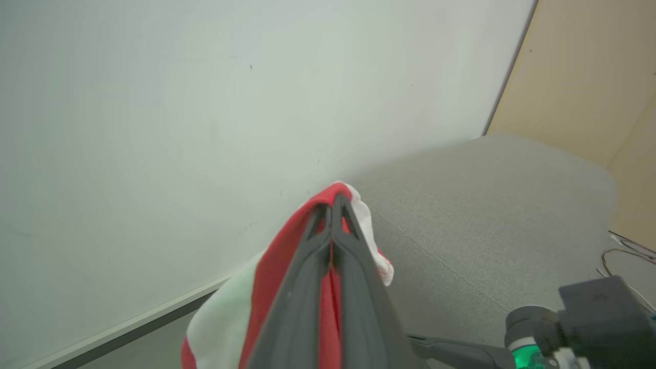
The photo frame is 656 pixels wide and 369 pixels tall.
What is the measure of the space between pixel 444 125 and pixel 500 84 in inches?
23.60

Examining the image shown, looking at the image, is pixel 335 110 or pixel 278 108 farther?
pixel 335 110

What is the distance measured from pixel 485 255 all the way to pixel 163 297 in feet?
2.351

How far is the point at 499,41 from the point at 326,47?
3.457 feet

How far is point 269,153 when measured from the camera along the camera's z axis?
60.0 centimetres

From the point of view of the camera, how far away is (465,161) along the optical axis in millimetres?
799

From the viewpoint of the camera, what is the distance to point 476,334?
0.427 meters

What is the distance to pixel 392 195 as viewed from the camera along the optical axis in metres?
0.623

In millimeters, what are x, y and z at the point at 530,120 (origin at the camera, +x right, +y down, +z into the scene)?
(1059, -393, 1261)

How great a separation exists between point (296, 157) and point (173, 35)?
1.169 ft

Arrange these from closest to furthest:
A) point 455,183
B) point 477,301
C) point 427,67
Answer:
point 477,301
point 455,183
point 427,67

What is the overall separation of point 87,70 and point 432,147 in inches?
46.03

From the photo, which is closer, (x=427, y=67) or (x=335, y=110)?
(x=335, y=110)

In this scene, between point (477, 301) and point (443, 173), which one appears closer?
point (477, 301)

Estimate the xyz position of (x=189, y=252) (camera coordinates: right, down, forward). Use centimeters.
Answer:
(-32.5, 13.4, 57.4)

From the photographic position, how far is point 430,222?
21.51 inches

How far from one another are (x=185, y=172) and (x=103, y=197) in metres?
0.138

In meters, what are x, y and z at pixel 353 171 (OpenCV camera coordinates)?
(0.086, -0.080, 0.842)

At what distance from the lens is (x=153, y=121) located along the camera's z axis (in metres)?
0.417

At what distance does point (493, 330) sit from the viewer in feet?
1.353

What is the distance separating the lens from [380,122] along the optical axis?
81.8cm

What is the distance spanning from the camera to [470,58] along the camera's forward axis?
1013mm

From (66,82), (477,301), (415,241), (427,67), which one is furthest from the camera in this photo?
(427,67)
